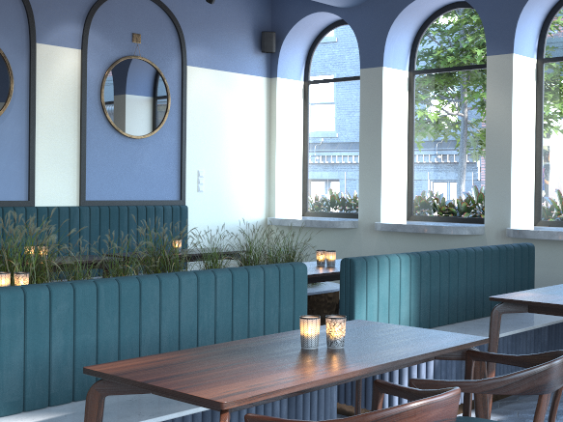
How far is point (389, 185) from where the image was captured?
368 inches

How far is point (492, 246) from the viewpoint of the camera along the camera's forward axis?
612 centimetres

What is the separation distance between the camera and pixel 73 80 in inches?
335

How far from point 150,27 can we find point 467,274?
4.84 meters

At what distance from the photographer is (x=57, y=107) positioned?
27.5ft

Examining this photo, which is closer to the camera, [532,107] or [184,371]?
[184,371]

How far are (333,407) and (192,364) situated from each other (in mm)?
1500

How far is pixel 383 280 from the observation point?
516cm

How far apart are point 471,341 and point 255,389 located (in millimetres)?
1148

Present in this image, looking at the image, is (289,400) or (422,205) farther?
(422,205)

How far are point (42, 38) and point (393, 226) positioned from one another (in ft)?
12.7

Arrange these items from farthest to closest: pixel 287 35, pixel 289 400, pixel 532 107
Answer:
pixel 287 35, pixel 532 107, pixel 289 400

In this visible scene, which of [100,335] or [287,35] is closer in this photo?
[100,335]

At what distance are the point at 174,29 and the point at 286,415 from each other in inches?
244

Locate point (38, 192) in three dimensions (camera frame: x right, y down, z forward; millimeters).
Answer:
(-2276, -175, 8277)

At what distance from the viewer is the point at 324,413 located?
4.20m

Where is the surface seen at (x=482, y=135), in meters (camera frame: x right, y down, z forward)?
(2.12, -0.80, 8.90)

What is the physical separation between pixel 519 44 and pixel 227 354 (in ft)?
19.7

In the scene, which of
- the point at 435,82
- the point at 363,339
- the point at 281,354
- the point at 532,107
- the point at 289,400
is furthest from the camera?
the point at 435,82

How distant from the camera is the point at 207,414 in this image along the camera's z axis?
3649mm

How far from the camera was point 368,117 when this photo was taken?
9.34 meters

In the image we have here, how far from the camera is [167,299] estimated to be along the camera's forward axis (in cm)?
400

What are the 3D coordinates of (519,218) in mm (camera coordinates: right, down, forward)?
(2325, 77, 8233)
